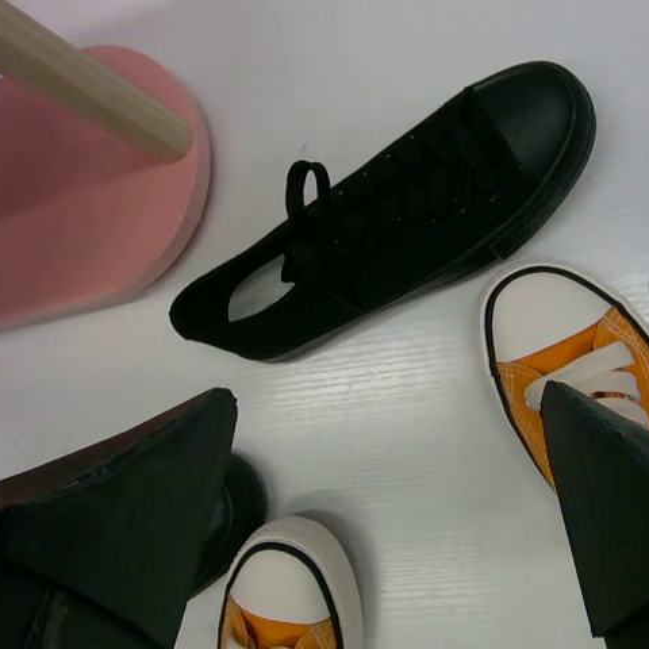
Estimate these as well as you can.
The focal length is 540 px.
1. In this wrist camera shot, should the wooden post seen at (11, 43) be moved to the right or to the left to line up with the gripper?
right
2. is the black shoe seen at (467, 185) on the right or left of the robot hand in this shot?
right
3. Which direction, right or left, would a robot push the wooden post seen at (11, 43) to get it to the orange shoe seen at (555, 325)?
right
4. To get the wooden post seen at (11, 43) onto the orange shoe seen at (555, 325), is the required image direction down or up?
down
